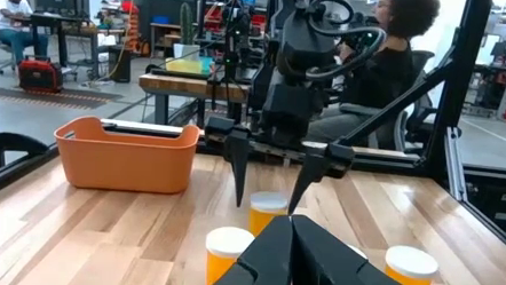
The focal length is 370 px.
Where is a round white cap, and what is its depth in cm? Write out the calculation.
Location: (266, 200)
Edges: (250, 201), (287, 201)
Apparent size = 287 - 250 = 37 px
Actual size: about 4.4 cm
Distance from the camera = focal length * actual size / apparent size = 370 * 4.4 / 37 = 44.0 cm
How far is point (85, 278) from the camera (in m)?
0.36
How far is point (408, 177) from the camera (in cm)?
74.6
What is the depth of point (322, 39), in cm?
42.5
